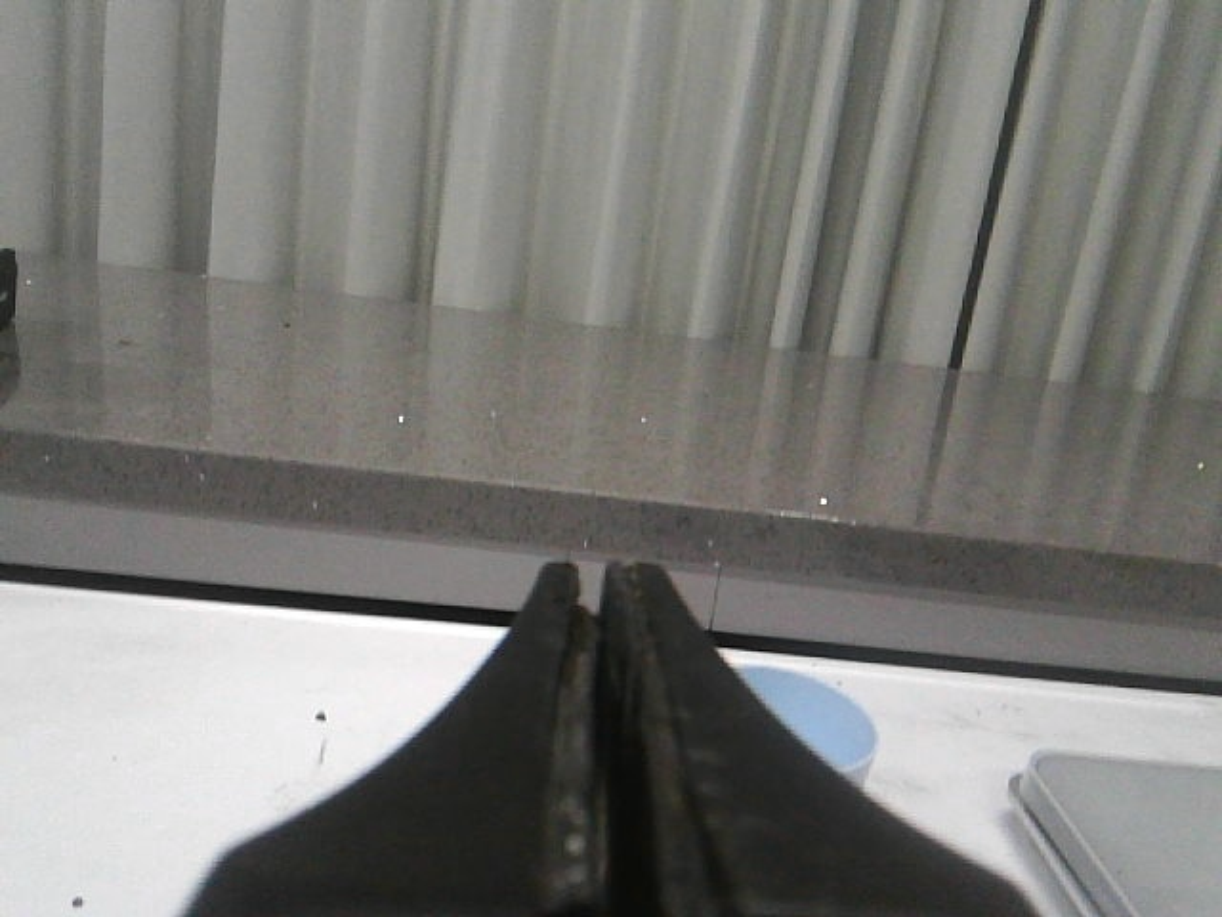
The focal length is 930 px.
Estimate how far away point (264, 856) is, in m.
0.06
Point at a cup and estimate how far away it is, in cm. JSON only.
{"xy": [820, 717], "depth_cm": 41.4}
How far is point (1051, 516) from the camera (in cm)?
64.7
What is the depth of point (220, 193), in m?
1.06
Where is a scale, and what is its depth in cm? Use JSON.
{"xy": [1127, 824], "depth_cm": 41.9}
